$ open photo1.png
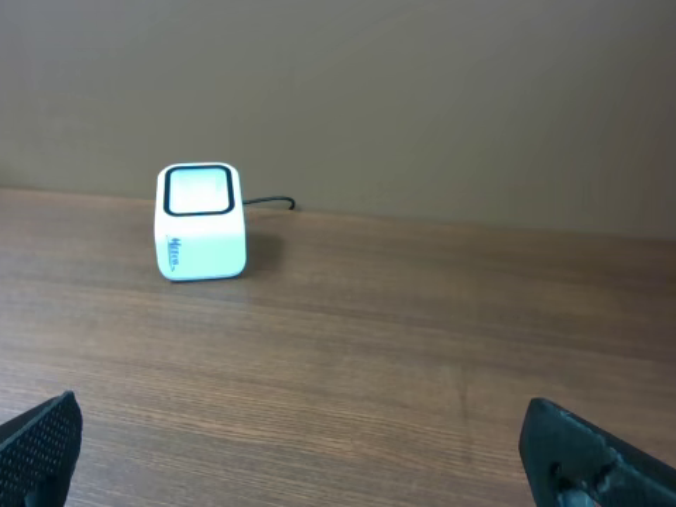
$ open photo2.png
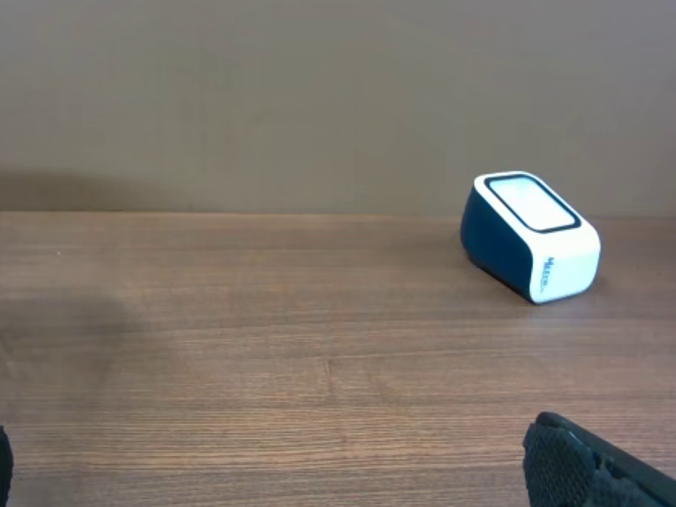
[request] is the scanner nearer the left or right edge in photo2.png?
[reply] right
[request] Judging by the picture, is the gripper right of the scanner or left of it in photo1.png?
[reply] right
